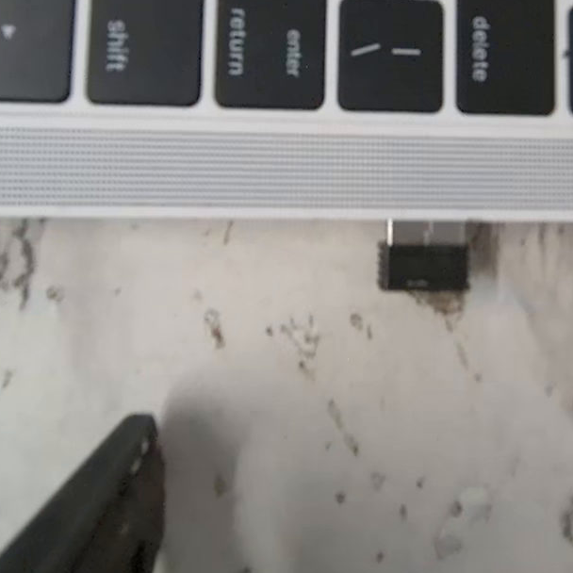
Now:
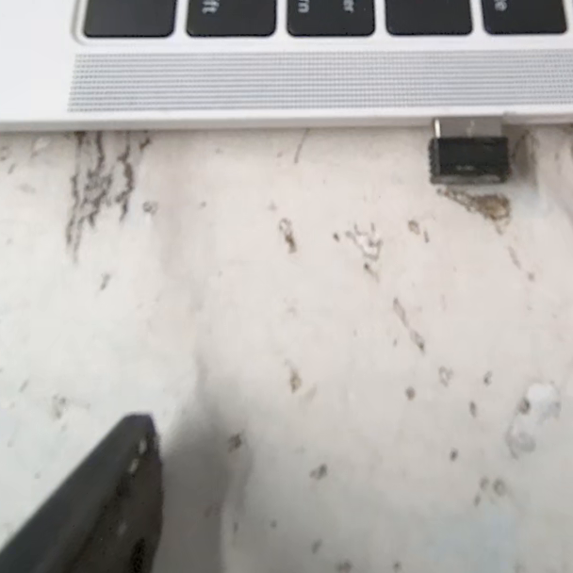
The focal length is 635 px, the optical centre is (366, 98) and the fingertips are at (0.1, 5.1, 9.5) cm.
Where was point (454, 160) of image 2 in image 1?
[406, 273]
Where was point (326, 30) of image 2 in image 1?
[264, 100]
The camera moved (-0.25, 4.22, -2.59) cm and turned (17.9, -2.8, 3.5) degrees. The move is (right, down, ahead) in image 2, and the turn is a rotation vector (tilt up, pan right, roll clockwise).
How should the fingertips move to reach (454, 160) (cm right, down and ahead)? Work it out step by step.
Same point in image 1: (406, 273)
Lens distortion: small
Corrected for the turn = (406, 273) rotated by (-17.9, 2.8, -3.5) degrees = (465, 512)
Disparity in y = 512 - 160 = 352 px
Pixels from centre = 512 - 98 = 414 px
Depth = (focal length * move down - pixels from centre * move ahead) / disparity = (635 * 4.22 - 414 * (-2.59)) / 352 = (2679.7 - (-1072.26)) / 352 = 3751.96 / 352 = 10.7 cm
Right of the camera = (x - centre x) * depth / focal length = (454 - 366) * 10.7 / 635 = 1.5 cm
Down from the camera = (y - centre y) * depth / focal length = (160 - 98) * 10.7 / 635 = 1.0 cm
Offset = (right, down, depth) - fingertips = (1.5, 1.0, 10.7) - (0.1, 5.1, 9.5) = (1.4, -4.1, 1.2) cm
Between the fingers? no
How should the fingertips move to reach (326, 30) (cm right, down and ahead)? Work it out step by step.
Same point in image 1: (264, 100)
Lens distortion: small
Corrected for the turn = (264, 100) rotated by (-17.9, 2.8, -3.5) degrees = (298, 310)
Disparity in y = 310 - 30 = 280 px
Pixels from centre = 310 - 98 = 212 px
Depth = (focal length * move down - pixels from centre * move ahead) / disparity = (635 * 4.22 - 212 * (-2.59)) / 280 = (2679.7 - (-549.08)) / 280 = 3228.78 / 280 = 11.5 cm
Right of the camera = (x - centre x) * depth / focal length = (326 - 366) * 11.5 / 635 = -0.7 cm
Down from the camera = (y - centre y) * depth / focal length = (30 - 98) * 11.5 / 635 = -1.2 cm
Offset = (right, down, depth) - fingertips = (-0.7, -1.2, 11.5) - (0.1, 5.1, 9.5) = (-0.8, -6.3, 2.0) cm
Between the fingers? no
